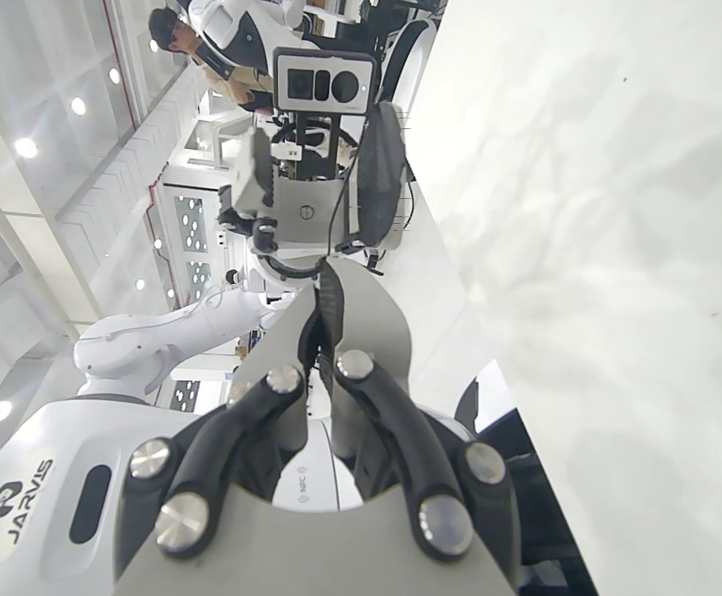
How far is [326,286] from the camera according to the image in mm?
116

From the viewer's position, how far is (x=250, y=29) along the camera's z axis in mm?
1307

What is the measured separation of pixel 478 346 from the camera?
151.3 cm

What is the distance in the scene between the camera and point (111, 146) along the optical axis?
4380mm

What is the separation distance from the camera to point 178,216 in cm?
534.1

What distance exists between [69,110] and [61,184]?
89.6 centimetres

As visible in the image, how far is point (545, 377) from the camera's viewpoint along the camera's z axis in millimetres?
253

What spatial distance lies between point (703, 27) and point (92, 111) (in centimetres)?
574.4

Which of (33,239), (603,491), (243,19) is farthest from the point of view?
(33,239)

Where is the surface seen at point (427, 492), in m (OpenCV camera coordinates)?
(0.012, 0.035, 0.064)

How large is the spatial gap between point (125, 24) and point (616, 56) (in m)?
6.14

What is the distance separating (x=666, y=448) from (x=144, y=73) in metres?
6.71

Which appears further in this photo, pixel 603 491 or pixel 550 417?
pixel 550 417

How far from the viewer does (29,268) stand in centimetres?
339.7

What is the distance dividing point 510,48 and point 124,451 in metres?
0.58

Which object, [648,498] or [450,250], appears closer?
[648,498]

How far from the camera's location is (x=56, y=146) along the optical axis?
11.640 feet

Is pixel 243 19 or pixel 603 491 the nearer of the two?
pixel 603 491

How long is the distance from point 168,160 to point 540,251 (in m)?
6.44

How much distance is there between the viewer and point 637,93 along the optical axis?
8.12 inches

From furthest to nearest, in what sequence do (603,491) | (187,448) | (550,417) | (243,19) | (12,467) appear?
(243,19)
(12,467)
(550,417)
(603,491)
(187,448)

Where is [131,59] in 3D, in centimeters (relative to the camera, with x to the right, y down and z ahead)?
(-315.7, -331.0, 427.7)

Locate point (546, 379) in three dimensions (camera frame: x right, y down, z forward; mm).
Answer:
(126, 55, 252)
